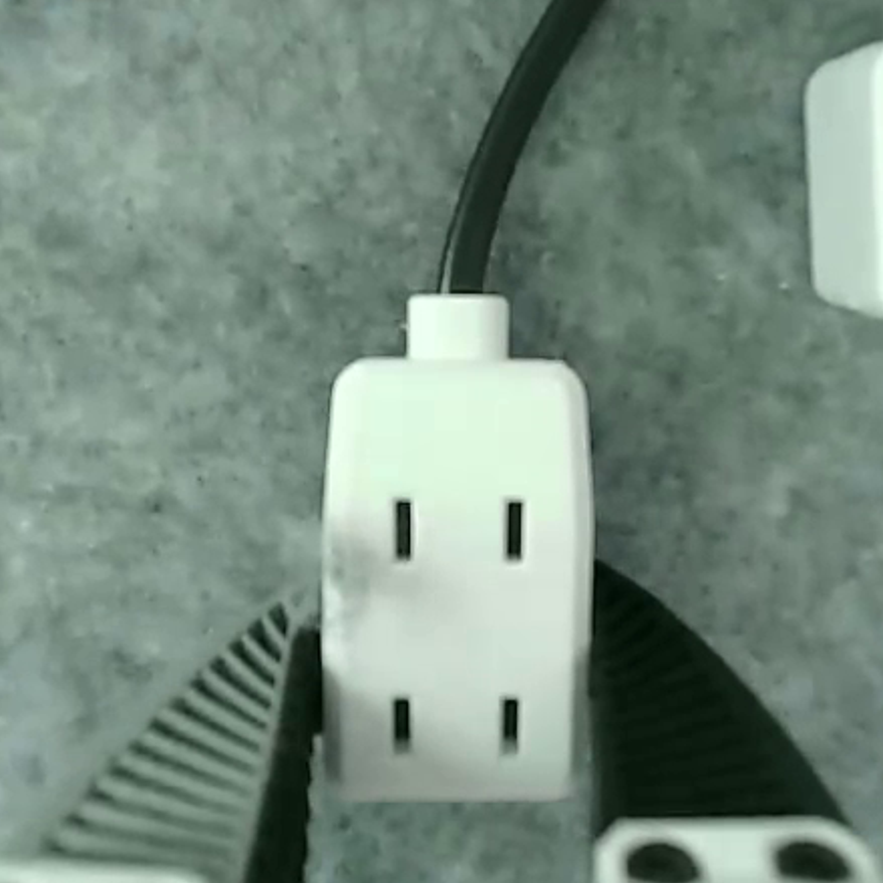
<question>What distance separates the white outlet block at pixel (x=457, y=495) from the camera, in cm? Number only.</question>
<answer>9.6</answer>
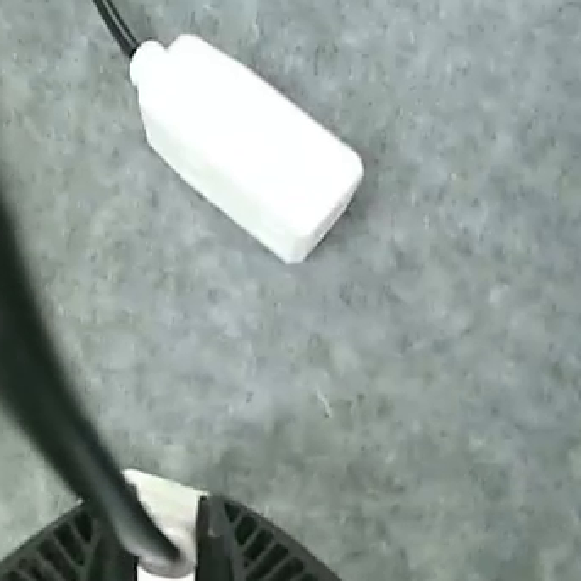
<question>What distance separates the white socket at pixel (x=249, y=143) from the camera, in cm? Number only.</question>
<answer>15.9</answer>
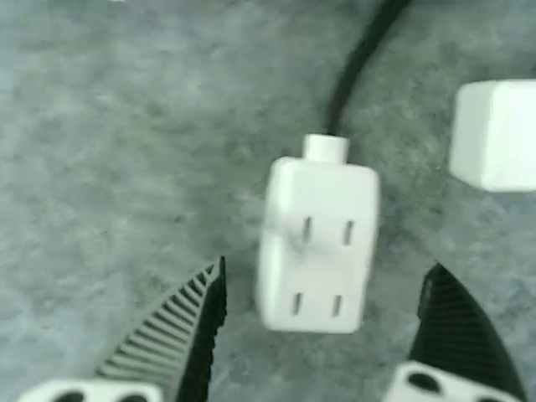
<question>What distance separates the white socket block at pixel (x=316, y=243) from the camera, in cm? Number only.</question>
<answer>11.0</answer>
